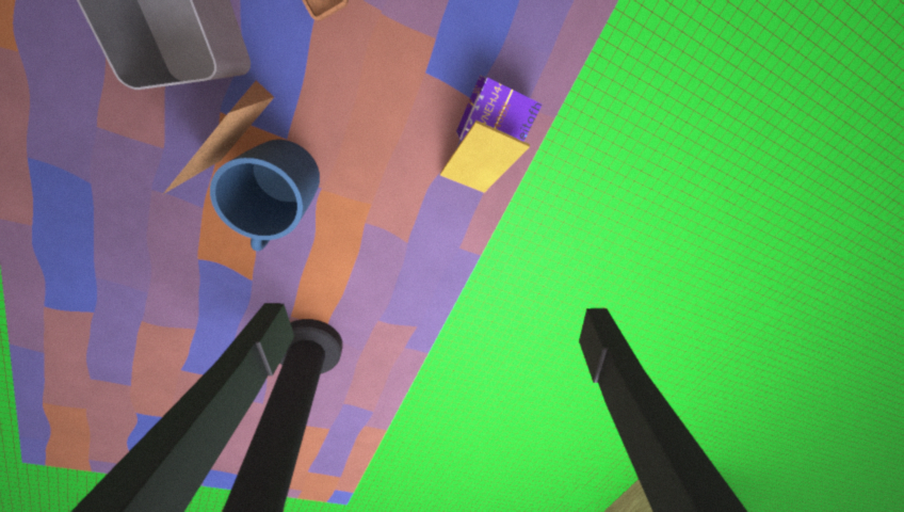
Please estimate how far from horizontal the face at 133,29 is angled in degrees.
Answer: About 90 deg.
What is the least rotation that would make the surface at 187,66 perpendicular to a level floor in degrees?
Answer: About 90 deg.
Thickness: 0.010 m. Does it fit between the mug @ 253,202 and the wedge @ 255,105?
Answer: Yes.
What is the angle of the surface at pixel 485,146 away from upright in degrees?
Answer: About 48 deg.
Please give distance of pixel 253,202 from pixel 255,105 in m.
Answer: About 0.103 m.
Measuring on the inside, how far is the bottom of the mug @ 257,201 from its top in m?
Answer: About 0.085 m.
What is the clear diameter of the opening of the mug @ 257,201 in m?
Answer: About 0.069 m.
